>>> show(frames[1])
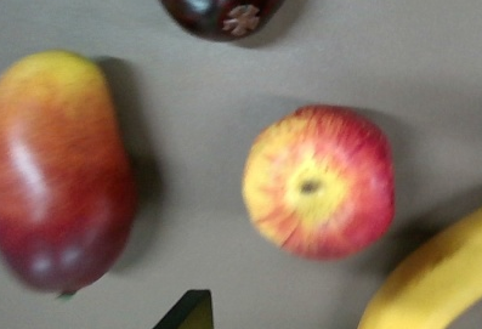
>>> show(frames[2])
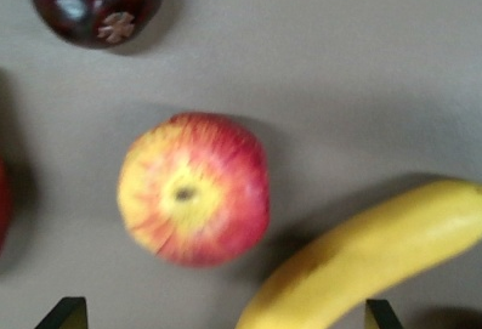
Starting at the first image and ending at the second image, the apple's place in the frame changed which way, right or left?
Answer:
left
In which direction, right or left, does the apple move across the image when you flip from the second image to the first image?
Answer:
right
